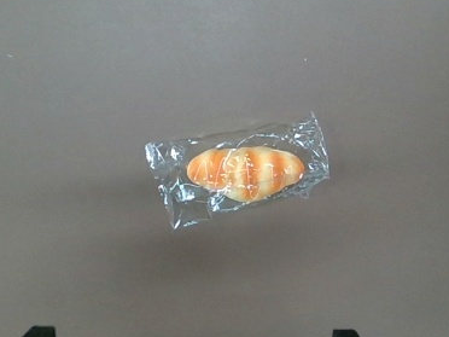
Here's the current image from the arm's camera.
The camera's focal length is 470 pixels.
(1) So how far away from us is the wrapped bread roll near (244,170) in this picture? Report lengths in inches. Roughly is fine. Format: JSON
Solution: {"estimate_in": 20}
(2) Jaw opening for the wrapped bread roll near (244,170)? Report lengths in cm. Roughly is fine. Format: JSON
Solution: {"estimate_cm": 6}
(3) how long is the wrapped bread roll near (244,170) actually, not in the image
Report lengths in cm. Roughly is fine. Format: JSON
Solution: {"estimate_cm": 13}
